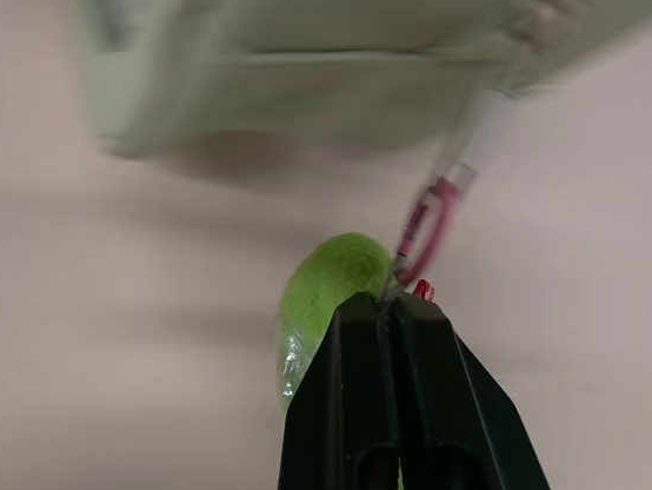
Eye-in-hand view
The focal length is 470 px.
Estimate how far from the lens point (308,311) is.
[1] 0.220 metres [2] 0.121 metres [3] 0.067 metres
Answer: 2
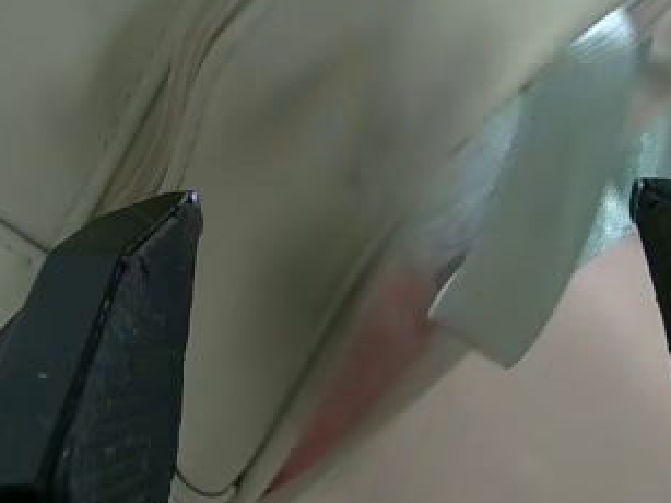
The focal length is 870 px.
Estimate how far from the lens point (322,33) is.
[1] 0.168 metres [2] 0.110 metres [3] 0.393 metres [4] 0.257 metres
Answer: 2
